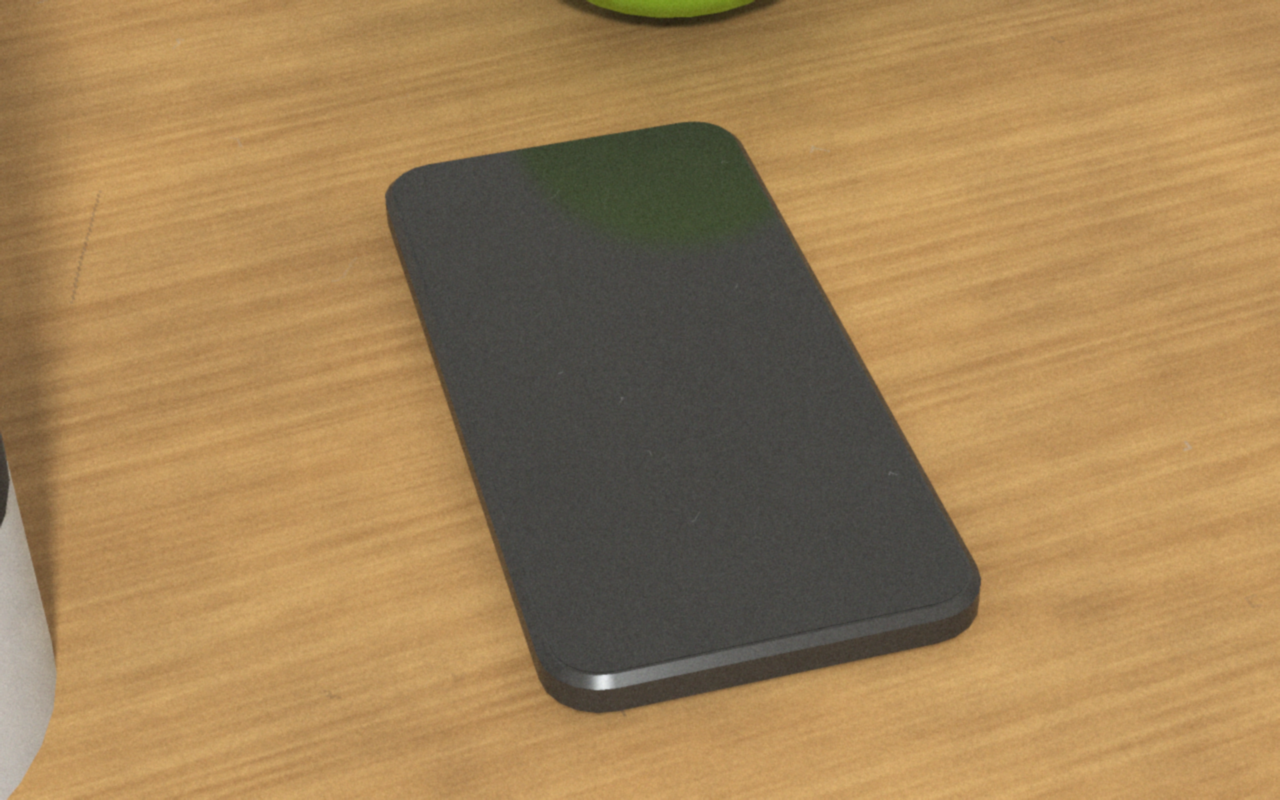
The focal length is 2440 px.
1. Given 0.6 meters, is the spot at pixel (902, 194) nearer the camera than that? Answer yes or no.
yes
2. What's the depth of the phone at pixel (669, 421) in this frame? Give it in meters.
0.414
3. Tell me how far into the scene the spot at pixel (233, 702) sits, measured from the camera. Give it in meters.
0.377
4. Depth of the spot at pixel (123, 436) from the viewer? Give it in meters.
0.428
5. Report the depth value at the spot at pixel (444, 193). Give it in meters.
0.470
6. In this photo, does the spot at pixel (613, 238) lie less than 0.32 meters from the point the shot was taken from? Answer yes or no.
no
